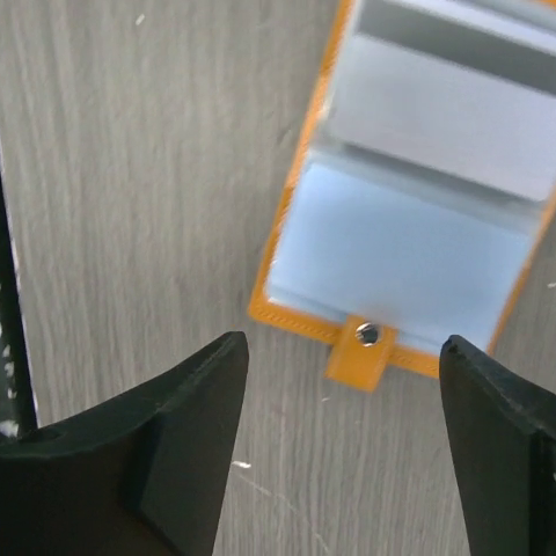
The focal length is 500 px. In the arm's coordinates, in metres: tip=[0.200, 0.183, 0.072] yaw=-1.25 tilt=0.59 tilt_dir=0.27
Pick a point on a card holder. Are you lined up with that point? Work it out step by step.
Card holder: pixel (462, 87)
Going straight down, the gripper lands at: (337, 291)
Gap right in the image ~ 0.044 m
Gap up in the image ~ 0.076 m
Image right, in the arm's axes = (cos(yaw), sin(yaw)) = (cos(-1.25), sin(-1.25)) = (0.315, -0.949)
Image up, in the arm's axes = (-sin(yaw), cos(yaw)) = (0.949, 0.315)
Move = gap right * image right + gap up * image up = 0.044 * (0.315, -0.949) + 0.076 * (0.949, 0.315) = (0.086, -0.018) m
New position = tip + move = (0.200, 0.183) + (0.086, -0.018) = (0.286, 0.165) m
Distance to move = sqrt(0.086**2 + (-0.018)**2) = 0.088 m
Lined up (within 0.02 m)? 0.088 >= 0.02, so no
